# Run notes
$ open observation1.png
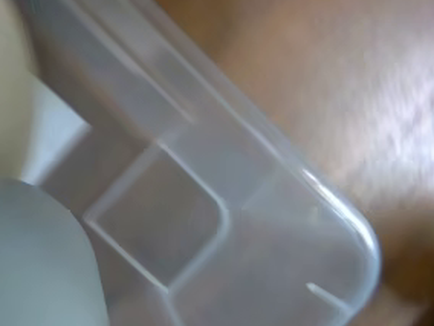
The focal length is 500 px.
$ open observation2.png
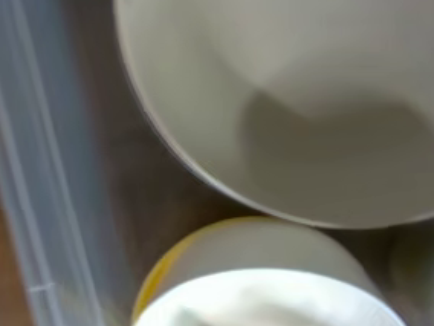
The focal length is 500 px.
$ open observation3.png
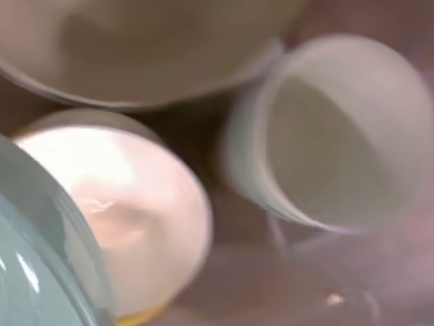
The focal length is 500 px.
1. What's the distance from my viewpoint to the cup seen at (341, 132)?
Roughly 27.4 centimeters.
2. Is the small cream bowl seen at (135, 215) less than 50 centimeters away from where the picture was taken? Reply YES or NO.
YES
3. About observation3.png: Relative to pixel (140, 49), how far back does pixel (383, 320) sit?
I'd say 6.6 centimeters.
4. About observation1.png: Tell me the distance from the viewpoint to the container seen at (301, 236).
About 35.8 centimeters from the camera.
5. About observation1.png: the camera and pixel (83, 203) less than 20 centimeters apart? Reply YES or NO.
NO
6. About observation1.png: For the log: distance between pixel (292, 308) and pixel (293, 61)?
Roughly 16.9 centimeters in a straight line.
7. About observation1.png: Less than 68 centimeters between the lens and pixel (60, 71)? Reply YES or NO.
YES
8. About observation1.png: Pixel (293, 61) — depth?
Somewhere near 35.2 centimeters.
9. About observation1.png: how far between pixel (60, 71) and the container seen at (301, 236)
It's about 19.7 centimeters.
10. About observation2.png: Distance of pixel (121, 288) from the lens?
Looks like 29.1 centimeters.
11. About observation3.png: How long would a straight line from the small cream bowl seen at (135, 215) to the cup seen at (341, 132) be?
My estimate is 11.6 centimeters.
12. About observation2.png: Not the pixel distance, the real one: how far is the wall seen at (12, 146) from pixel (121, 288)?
That's roughly 15.0 centimeters.
